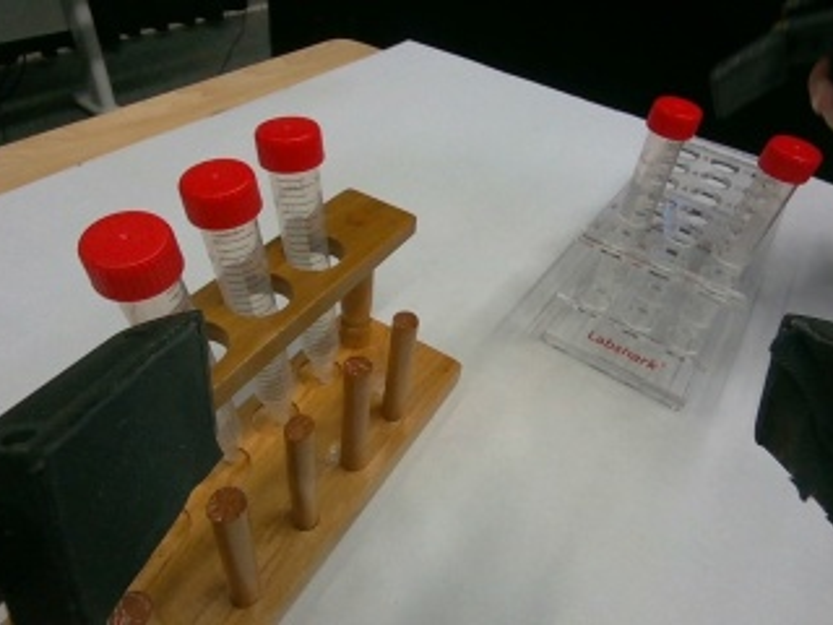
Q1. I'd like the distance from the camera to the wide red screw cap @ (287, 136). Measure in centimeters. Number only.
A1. 17.3

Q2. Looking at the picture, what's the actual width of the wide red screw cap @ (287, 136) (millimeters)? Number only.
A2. 20

